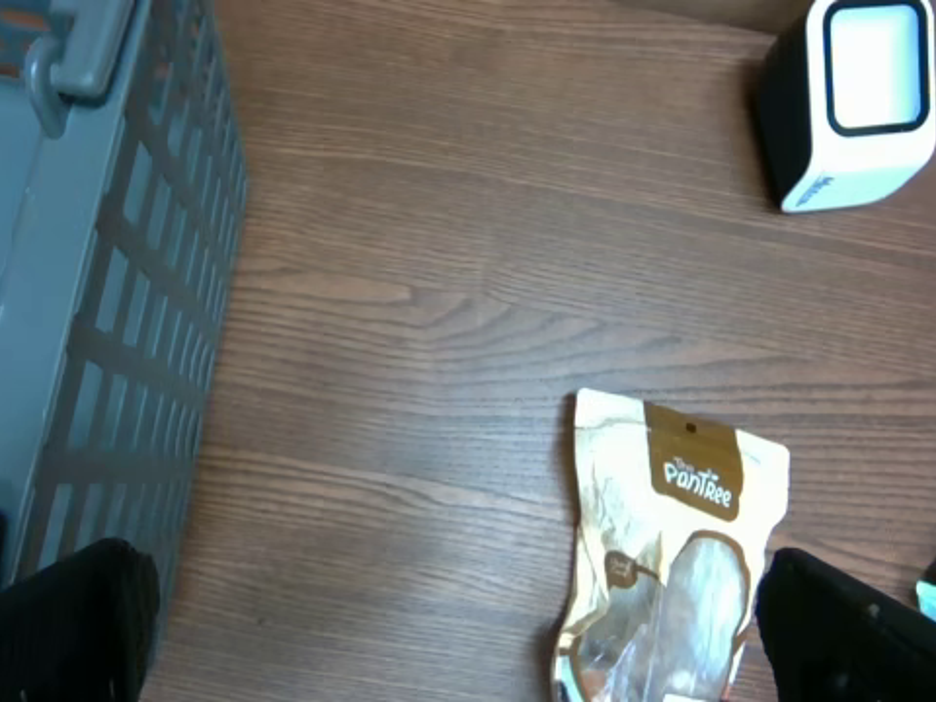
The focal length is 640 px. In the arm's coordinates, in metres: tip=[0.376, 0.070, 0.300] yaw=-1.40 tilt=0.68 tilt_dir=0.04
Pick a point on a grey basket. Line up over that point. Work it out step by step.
Grey basket: pixel (34, 194)
Spot straight below the gripper: (398, 515)
Offset right in the image ≈ -0.099 m
Offset up in the image ≈ 0.085 m
Image right, in the arm's axes = (cos(yaw), sin(yaw)) = (cos(-1.40), sin(-1.40)) = (0.170, -0.985)
Image up, in the arm's axes = (-sin(yaw), cos(yaw)) = (0.985, 0.170)
Move = offset right * image right + offset up * image up = -0.099 * (0.170, -0.985) + 0.085 * (0.985, 0.170) = (0.067, 0.112) m
Goal = tip + move = (0.376, 0.070) + (0.067, 0.112) = (0.443, 0.182) m
Length of the move = sqrt(0.067^2 + 0.112^2) = 0.131 m
Lined up before the move (within 0.02 m)? 0.131 >= 0.02, so no
